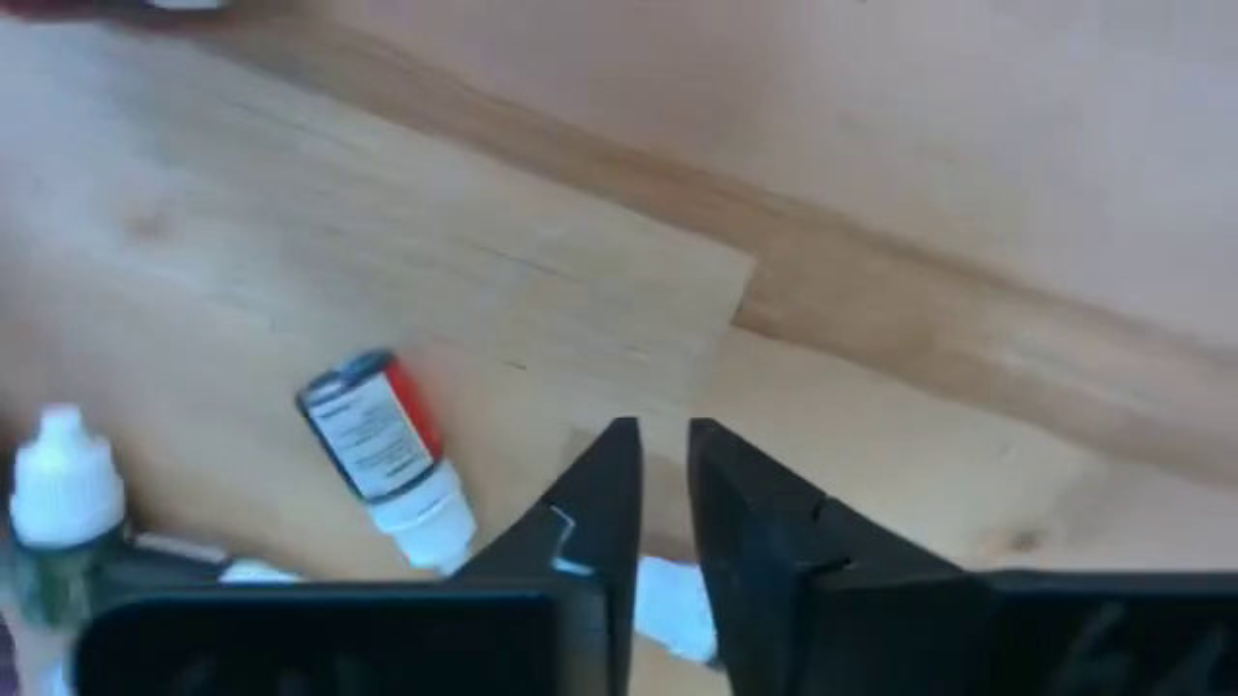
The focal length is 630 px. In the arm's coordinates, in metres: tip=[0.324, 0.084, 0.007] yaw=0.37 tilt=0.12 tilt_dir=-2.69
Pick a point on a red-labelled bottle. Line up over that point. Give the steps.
Red-labelled bottle: at (383, 455)
Going straight down, the gripper lands at: (681, 417)
Offset right in the image ~ -0.052 m
Offset up in the image ~ 0.000 m
Image right, in the arm's axes = (cos(yaw), sin(yaw)) = (cos(0.37), sin(0.37)) = (0.932, 0.362)
Image up, in the arm's axes = (-sin(yaw), cos(yaw)) = (-0.362, 0.932)
Move = offset right * image right + offset up * image up = -0.052 * (0.932, 0.362) + 0.000 * (-0.362, 0.932) = (-0.048, -0.019) m
New position = tip + move = (0.324, 0.084) + (-0.048, -0.019) = (0.276, 0.065) m
Length of the move = sqrt((-0.048)**2 + (-0.019)**2) = 0.052 m
Lined up already (within 0.02 m)? 0.052 >= 0.02, so no
